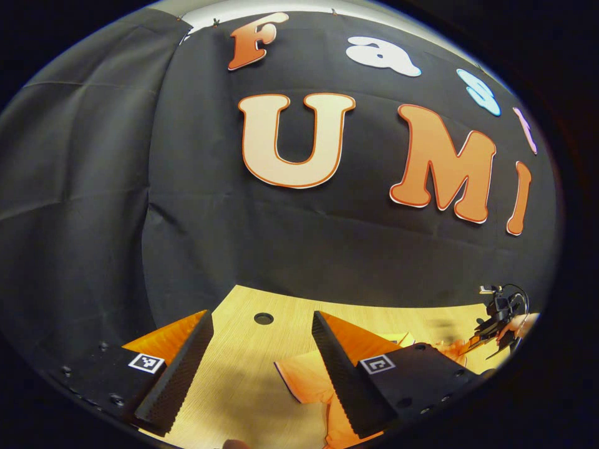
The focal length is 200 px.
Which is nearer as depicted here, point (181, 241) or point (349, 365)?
point (349, 365)

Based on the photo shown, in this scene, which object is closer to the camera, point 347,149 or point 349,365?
point 349,365

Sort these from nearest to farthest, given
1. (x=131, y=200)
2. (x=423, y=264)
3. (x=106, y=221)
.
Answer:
1. (x=106, y=221)
2. (x=131, y=200)
3. (x=423, y=264)

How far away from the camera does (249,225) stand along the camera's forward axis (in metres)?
0.567

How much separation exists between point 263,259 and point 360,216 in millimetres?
320

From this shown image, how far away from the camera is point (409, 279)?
1.761ft

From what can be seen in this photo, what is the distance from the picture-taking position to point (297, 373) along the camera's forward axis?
309 millimetres

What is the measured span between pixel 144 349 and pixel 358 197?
1.722 feet

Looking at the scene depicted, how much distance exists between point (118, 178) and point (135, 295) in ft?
1.447

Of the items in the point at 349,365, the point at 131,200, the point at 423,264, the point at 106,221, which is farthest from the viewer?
the point at 423,264

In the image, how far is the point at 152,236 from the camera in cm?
50.4

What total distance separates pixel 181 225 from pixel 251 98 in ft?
1.609

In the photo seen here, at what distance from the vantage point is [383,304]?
0.599 metres

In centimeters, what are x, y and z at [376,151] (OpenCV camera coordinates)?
(20.4, -21.0, 45.6)

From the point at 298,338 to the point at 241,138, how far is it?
65.0 centimetres

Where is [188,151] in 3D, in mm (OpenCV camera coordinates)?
(-316, -250, 487)

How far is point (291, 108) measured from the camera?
1.519 feet

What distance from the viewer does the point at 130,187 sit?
409 mm

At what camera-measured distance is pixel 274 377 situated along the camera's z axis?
29.1 centimetres

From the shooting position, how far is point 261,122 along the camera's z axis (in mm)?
492

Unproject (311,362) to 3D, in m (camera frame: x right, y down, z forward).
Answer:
(0.045, 0.348, 0.349)

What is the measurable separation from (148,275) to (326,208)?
0.621 metres
